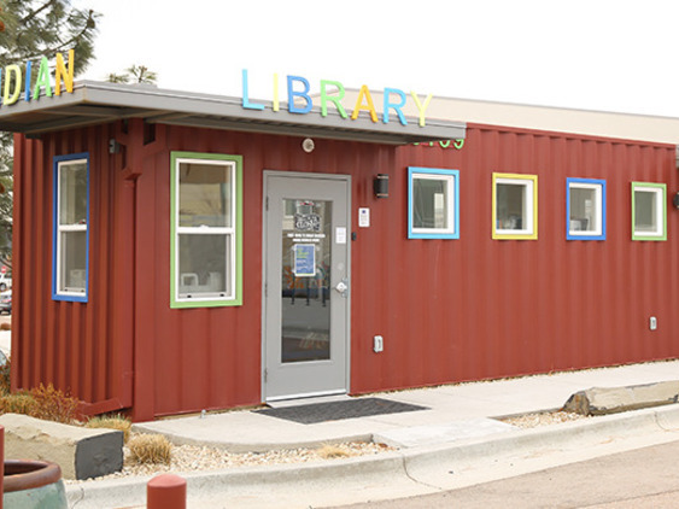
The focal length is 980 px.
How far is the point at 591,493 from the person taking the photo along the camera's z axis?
23.3ft

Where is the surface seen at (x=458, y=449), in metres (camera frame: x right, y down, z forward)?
(1.01, 1.66, 8.32)

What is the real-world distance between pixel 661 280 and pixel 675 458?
659cm

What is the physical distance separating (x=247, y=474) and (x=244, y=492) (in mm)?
135

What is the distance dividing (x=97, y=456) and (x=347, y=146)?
5030mm

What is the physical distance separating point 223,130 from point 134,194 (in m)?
1.19

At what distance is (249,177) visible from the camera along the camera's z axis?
34.3 ft

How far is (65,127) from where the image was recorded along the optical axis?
10389 millimetres

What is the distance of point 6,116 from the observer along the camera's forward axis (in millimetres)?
9697

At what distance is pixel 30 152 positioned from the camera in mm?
11300

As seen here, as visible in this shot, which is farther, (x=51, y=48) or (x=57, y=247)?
(x=51, y=48)

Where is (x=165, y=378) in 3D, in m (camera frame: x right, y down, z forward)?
(-1.72, 1.23, 9.88)

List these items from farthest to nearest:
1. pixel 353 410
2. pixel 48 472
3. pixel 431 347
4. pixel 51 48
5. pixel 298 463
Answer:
pixel 51 48, pixel 431 347, pixel 353 410, pixel 298 463, pixel 48 472

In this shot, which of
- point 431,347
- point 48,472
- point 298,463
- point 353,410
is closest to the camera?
point 48,472

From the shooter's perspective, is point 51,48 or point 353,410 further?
point 51,48

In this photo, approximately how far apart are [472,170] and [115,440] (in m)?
6.35

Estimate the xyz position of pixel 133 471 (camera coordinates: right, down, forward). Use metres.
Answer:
(-1.60, 1.68, 7.76)

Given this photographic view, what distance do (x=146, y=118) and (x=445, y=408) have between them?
4257mm

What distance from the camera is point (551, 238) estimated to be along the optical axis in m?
13.2

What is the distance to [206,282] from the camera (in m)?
10.3

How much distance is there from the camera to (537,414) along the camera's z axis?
1003 centimetres

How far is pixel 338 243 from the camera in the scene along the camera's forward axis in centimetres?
1114

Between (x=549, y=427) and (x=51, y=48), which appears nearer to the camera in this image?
(x=549, y=427)
